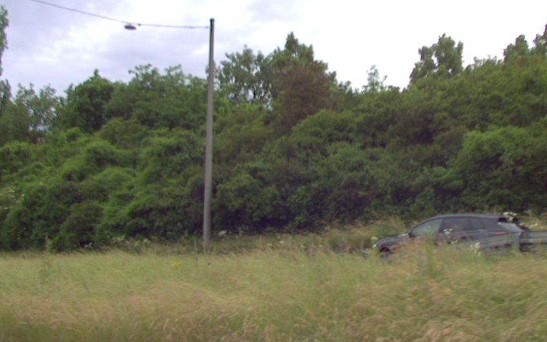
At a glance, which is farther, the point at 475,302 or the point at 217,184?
the point at 217,184

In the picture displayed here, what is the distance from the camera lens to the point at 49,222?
42030 millimetres

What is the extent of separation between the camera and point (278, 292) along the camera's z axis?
8.90 m

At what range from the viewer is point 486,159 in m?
24.4

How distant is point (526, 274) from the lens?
285 inches

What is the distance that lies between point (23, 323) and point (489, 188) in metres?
18.4

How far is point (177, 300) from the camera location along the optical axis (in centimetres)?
915

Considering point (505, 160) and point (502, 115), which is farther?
point (502, 115)

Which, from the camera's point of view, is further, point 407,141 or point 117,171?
point 117,171

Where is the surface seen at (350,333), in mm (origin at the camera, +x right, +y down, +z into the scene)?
(870, 1771, 7085)

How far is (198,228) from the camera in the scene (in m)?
34.0

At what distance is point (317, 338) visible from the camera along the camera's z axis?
7.35 m

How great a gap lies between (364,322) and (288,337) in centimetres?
90

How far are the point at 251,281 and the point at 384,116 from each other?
22700mm

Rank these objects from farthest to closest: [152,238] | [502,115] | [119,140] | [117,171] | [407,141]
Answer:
1. [119,140]
2. [117,171]
3. [152,238]
4. [407,141]
5. [502,115]

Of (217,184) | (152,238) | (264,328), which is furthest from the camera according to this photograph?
(152,238)

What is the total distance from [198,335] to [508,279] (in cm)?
384

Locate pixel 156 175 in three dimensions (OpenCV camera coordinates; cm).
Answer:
(-692, 33, 3851)

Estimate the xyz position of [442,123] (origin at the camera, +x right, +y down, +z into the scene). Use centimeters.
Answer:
(736, -198, 2818)

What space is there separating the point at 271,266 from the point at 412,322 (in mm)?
4370

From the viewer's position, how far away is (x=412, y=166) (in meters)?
26.7

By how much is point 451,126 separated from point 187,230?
14666 mm

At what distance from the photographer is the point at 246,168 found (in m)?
30.6
